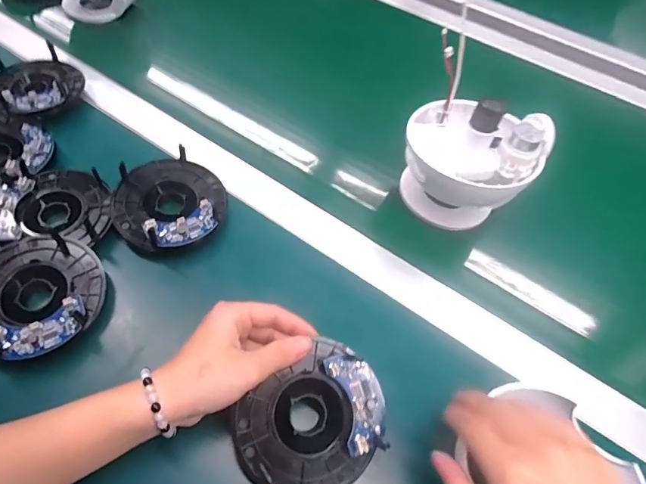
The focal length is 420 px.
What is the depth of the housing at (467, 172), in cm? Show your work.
Edges: (404, 148), (553, 148)
True size ≈ 14.0 cm
Size in the image = 553 - 404 = 149 px
Distance = focal length * true size / size in the image = 420 * 14.0 / 149 = 39.5 cm
